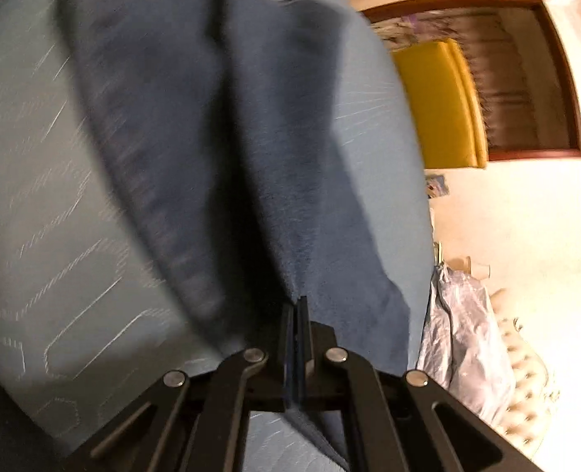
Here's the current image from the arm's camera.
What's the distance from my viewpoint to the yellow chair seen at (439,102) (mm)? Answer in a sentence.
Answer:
From where the picture was taken, the yellow chair seen at (439,102) is about 1205 millimetres away.
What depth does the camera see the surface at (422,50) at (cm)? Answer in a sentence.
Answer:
From the lens, the surface at (422,50) is about 109.1 centimetres away.
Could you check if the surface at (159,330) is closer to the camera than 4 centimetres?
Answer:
no
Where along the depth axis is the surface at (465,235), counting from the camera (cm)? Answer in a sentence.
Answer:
The surface at (465,235) sits 207.8 centimetres from the camera.
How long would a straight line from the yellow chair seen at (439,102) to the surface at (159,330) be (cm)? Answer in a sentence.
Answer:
In the real scene, the yellow chair seen at (439,102) and the surface at (159,330) are separated by 169.1 centimetres, point to point.
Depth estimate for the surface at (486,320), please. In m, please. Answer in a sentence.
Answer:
The estimated depth of the surface at (486,320) from the camera is 0.996 metres.
